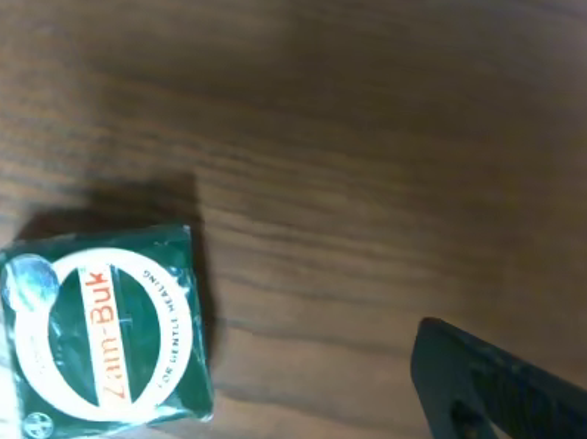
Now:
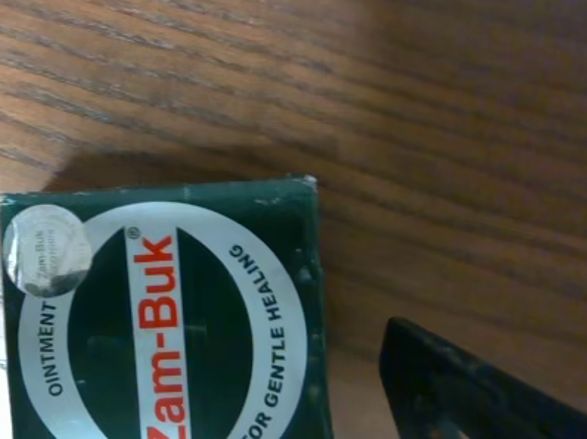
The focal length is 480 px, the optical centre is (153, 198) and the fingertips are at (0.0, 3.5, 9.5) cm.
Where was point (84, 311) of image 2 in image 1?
[57, 318]
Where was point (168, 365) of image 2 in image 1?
[111, 345]
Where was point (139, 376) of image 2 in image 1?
[93, 354]
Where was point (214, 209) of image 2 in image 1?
[130, 250]
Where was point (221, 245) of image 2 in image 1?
[137, 271]
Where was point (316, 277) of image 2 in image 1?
[192, 286]
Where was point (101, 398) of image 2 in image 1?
[71, 371]
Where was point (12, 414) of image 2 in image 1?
[16, 388]
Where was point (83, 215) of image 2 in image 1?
[51, 259]
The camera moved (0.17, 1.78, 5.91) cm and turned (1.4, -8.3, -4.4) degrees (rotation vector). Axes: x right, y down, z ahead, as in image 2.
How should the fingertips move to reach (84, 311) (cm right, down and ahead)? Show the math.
Same point in image 1: (57, 318)
Lens distortion: small
Corrected for the turn = (57, 318) rotated by (-1.4, 8.3, 4.4) degrees = (118, 323)
Disparity in x = 118 − 84 = 34 px
Pixels from centre = 118 − 153 = -35 px
Depth = (focal length × move right − pixels from centre × move ahead) ÷ disparity = (480 × 0.17 − (-35) × 5.91) ÷ 34 = (81.6 − (-206.85)) ÷ 34 = 288.45 ÷ 34 = 8.5 cm
Right of the camera = (x − centre x) × depth ÷ focal length = (84 − 153) × 8.5 ÷ 480 = -1.2 cm
Down from the camera = (y − centre y) × depth ÷ focal length = (311 − 198) × 8.5 ÷ 480 = 2.0 cm
From the fingertips = (right, down, depth) − fingertips = (-1.2, 2.0, 8.5) − (0.0, 3.5, 9.5) = (-1.2, -1.5, -1.0) cm
Between the fingers? maybe
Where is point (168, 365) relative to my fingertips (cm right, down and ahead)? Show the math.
Same point in image 1: (111, 345)
Lens distortion: small
Corrected for the turn = (111, 345) rotated by (-1.4, 8.3, 4.4) degrees = (169, 356)
Disparity in y = 356 − 365 = -9 px, too small to triangulate
Estimated depth ≈ 9.0 cm
Right of the camera = (x − centre x) × depth ÷ focal length = (168 − 153) × 9.0 ÷ 480 = 0.3 cm
Down from the camera = (y − centre y) × depth ÷ focal length = (365 − 198) × 9.0 ÷ 480 = 3.1 cm
From the fingertips = (right, down, depth) − fingertips = (0.3, 3.1, 9.0) − (0.0, 3.5, 9.5) = (0.3, -0.4, -0.5) cm
Between the fingers? yes
